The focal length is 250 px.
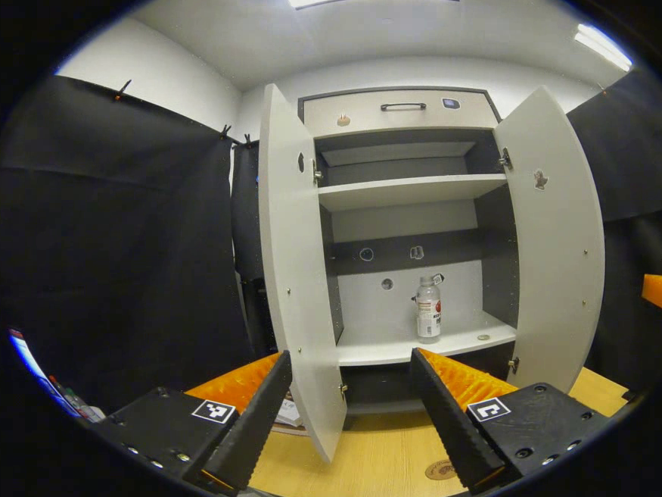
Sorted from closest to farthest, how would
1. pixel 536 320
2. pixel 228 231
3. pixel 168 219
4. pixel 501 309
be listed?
pixel 536 320
pixel 501 309
pixel 168 219
pixel 228 231

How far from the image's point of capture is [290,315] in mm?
286

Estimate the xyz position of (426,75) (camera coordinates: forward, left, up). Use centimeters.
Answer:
(130.9, -70.6, 154.0)

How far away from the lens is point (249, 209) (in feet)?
3.707

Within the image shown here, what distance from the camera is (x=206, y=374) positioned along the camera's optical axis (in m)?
0.804

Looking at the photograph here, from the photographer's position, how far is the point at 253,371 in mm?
121

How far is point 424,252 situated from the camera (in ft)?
2.342

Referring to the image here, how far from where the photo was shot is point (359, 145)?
583mm

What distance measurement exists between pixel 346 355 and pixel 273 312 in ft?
1.157

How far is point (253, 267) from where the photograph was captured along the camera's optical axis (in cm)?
112.5

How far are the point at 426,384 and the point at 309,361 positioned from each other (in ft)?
0.829

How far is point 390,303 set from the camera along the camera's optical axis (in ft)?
2.390

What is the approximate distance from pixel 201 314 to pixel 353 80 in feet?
6.484

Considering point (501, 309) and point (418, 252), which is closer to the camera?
point (501, 309)

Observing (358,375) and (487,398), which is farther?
(358,375)

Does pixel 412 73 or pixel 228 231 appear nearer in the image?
pixel 228 231

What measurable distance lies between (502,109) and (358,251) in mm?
1724

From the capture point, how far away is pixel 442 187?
52.9 centimetres

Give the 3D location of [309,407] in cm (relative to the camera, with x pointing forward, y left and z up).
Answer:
(26.8, 3.6, -25.1)

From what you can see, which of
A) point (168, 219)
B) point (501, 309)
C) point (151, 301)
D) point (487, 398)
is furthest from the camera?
point (168, 219)

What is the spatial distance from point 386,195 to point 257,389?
1.856 ft

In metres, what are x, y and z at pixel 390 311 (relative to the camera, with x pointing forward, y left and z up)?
(0.729, -0.185, -0.227)

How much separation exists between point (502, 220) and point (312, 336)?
560 millimetres
